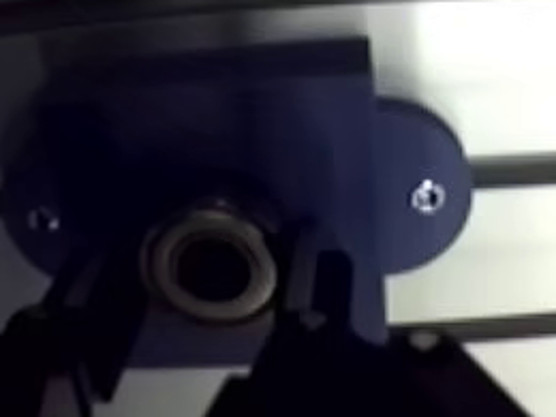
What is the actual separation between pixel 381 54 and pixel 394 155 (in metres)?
0.02

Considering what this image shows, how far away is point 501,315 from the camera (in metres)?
0.22

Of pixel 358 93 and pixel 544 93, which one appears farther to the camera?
pixel 544 93

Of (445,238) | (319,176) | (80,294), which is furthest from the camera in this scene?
(445,238)

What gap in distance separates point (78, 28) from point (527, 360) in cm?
15.3

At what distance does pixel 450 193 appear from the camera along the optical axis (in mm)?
192

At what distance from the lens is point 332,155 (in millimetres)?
173

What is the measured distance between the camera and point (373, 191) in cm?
17.5

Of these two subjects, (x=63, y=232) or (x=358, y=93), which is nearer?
(x=358, y=93)

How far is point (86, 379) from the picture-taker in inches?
5.67

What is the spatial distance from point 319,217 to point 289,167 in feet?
0.04

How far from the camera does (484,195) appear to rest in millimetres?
203

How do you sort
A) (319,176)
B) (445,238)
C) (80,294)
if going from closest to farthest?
1. (80,294)
2. (319,176)
3. (445,238)

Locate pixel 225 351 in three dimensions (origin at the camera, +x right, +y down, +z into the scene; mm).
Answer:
(-13, 35, 200)

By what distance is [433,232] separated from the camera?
0.644 ft

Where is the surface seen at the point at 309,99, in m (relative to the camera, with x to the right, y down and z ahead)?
(0.006, -0.022, 0.167)

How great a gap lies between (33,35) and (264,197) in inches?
2.76

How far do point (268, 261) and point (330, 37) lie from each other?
0.05 m

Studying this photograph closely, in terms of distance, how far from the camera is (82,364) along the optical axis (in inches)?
5.51

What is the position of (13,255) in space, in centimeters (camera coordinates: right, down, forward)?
(-7.4, 1.3, 22.3)

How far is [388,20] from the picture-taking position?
18.3 cm

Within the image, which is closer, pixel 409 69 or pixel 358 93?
pixel 358 93

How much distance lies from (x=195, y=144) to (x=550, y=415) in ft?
0.47
